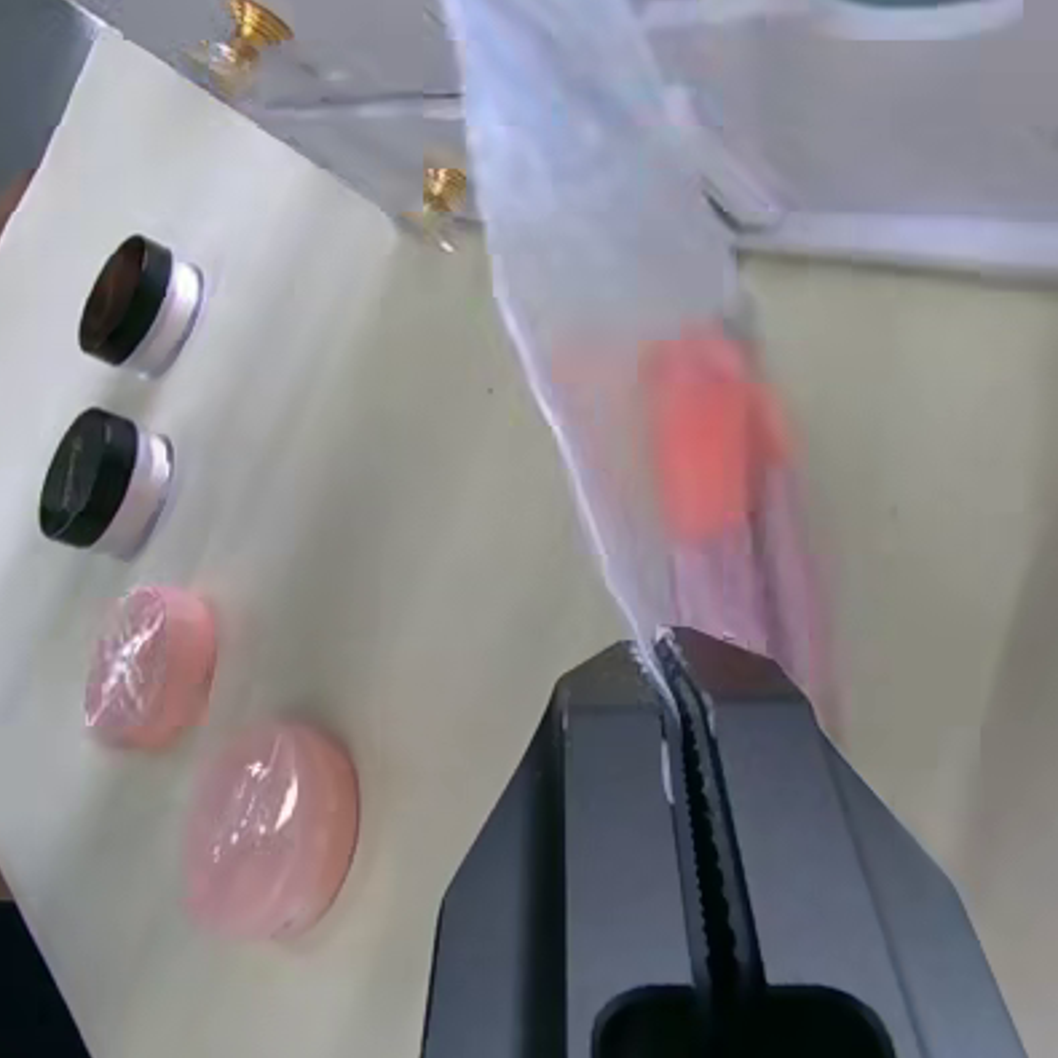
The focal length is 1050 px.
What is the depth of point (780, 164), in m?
0.188
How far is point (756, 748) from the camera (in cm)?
7.2
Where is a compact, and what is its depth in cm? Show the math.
Location: (108, 478)
Endpoints: (87, 546), (128, 422)
Apparent size = √((128 - 87)² + (546 - 422)²) = 131 px
Actual size ≈ 4.9 cm
Depth = focal length · actual size / apparent size = 1050 · 4.9 / 131 = 39.3 cm
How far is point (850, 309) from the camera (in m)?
0.201
